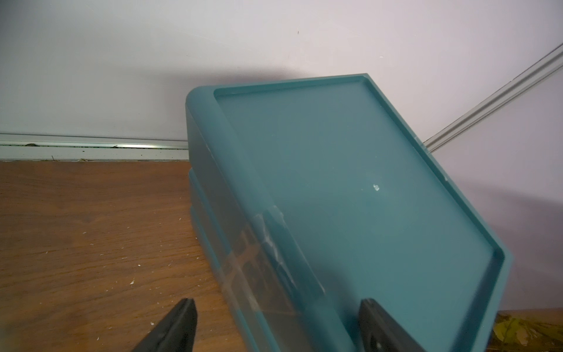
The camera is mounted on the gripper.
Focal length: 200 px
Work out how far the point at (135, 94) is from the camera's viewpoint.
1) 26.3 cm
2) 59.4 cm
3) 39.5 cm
1
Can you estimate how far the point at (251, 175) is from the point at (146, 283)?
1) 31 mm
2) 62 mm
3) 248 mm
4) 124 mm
3
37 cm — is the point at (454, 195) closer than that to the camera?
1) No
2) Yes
2
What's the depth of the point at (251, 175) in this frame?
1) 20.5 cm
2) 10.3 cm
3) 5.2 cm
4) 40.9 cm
2
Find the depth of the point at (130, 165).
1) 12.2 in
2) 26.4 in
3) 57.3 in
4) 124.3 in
1
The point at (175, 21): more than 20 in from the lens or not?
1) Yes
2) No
2
